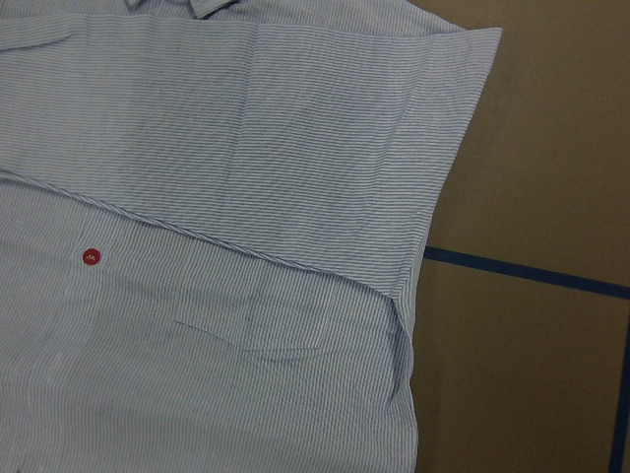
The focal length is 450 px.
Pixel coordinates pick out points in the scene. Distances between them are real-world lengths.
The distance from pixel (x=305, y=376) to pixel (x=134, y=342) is 5.1 in.
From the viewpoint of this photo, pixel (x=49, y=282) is 13.6 in away.
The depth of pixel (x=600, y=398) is 13.6 in.
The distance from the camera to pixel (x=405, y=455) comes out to 12.8 in.
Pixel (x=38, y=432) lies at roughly 13.0 in from the camera.
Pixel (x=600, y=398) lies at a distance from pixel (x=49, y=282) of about 16.9 in.
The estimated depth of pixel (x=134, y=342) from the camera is 13.4 in.
